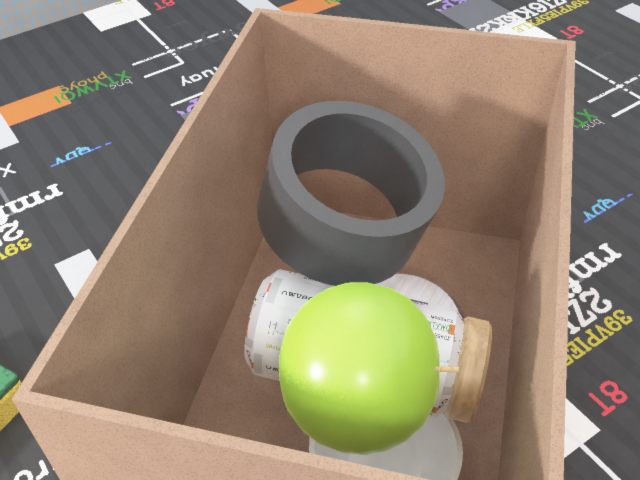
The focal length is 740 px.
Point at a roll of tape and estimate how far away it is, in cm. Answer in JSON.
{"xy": [364, 155], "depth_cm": 44.4}
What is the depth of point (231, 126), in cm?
45.5
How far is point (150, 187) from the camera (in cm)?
35.8
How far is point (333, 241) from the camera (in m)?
0.376
